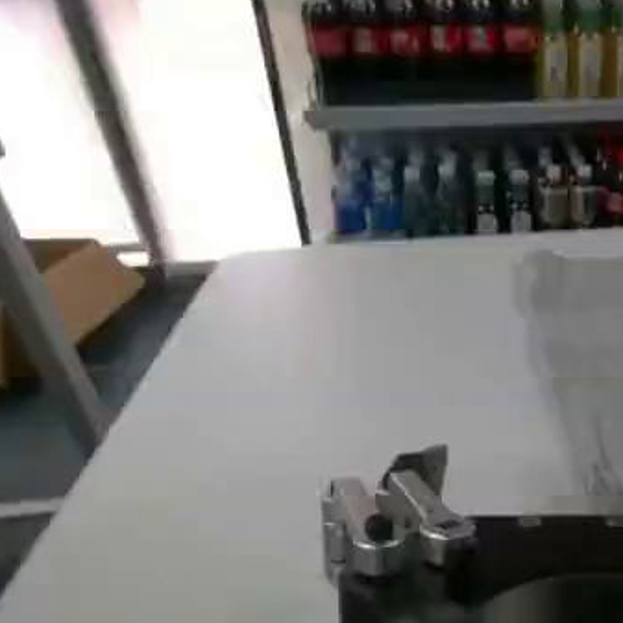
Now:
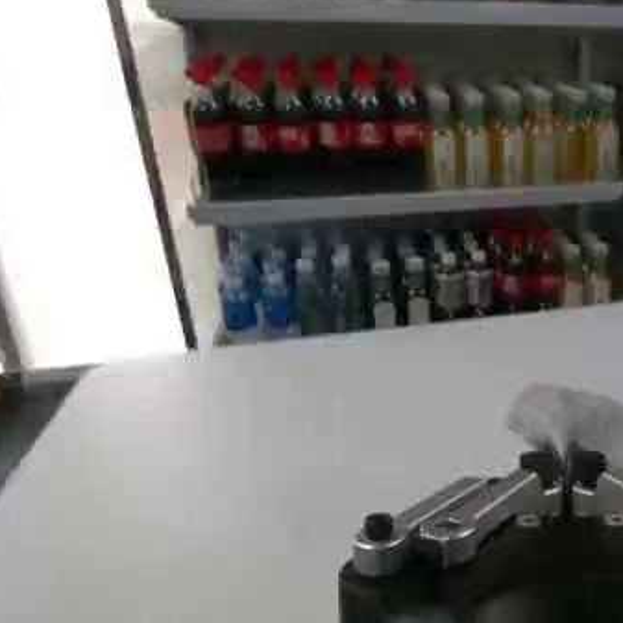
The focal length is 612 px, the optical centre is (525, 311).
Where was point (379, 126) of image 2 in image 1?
[490, 30]
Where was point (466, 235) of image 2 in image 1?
[573, 149]
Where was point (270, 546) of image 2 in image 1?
[376, 431]
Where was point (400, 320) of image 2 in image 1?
[501, 231]
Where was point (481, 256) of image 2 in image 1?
[587, 171]
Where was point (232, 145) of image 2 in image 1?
[345, 48]
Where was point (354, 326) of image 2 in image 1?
[457, 233]
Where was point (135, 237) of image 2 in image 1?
[258, 142]
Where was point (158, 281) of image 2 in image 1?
[277, 186]
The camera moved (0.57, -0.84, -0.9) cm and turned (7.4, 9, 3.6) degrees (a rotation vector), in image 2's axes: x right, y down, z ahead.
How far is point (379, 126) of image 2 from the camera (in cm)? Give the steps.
Same point in image 1: (490, 30)
Lens distortion: small
Corrected for the turn = (490, 30) rotated by (-7.4, -9, -3.6) degrees = (381, 121)
Shift in y = 121 - 126 = -5 px, too small to triangulate
Depth ≈ 117.4 cm
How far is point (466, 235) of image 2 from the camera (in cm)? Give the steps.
Same point in image 1: (573, 149)
Lens distortion: small
Corrected for the turn = (573, 149) rotated by (-7.4, -9, -3.6) degrees = (469, 232)
Shift in x = 469 - 466 = 3 px, too small to triangulate
Depth ≈ 142.3 cm
